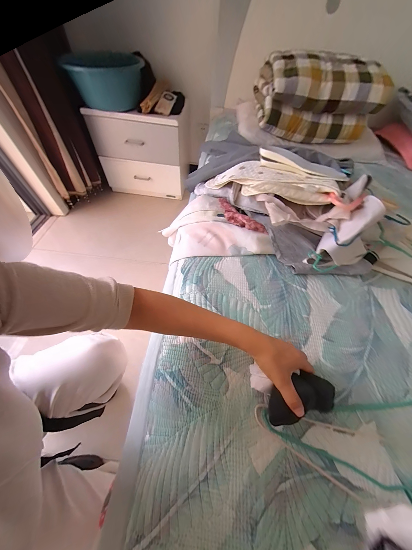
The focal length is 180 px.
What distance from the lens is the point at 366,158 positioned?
33.22 inches

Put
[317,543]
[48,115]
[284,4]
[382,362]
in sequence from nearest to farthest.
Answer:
1. [317,543]
2. [382,362]
3. [284,4]
4. [48,115]

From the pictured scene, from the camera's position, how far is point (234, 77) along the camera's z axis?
3.013 ft

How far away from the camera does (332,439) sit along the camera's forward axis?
0.981 feet

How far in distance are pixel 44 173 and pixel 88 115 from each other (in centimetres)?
43.1

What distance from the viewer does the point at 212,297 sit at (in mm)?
430

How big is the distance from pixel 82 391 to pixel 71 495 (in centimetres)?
16.9

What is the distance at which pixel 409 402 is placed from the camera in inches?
13.34

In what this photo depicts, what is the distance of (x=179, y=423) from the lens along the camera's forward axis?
0.300 meters

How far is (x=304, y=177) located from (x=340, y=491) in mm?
653

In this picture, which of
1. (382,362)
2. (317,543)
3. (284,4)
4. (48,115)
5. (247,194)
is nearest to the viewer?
(317,543)

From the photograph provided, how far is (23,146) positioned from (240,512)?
1.653 metres

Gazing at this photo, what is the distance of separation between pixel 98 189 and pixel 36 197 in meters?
0.366

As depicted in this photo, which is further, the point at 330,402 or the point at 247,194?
the point at 247,194

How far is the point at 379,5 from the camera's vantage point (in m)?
0.783

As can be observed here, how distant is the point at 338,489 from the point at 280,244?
17.67 inches

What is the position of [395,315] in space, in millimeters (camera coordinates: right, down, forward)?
(446, 95, 431)

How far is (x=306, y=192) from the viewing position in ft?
1.439

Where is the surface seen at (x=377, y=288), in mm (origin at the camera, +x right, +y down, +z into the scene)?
(443, 35, 471)

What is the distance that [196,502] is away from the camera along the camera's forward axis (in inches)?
9.94

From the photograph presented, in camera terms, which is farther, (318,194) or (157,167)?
(157,167)

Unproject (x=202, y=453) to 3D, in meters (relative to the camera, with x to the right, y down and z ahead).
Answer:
(-0.005, 0.273, 0.280)

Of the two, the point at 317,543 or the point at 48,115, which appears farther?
the point at 48,115
